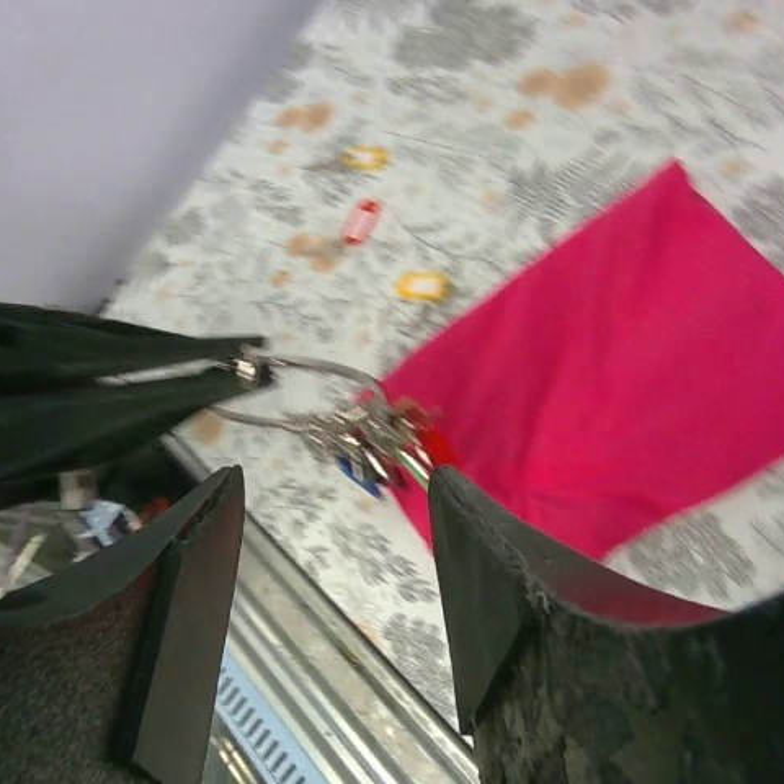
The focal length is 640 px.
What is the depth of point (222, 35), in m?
0.763
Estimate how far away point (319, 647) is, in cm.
49.5
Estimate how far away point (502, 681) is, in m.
0.086
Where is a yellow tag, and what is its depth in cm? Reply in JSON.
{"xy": [430, 286], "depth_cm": 54.8}
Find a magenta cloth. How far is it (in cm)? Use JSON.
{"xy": [649, 366], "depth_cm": 42.3}
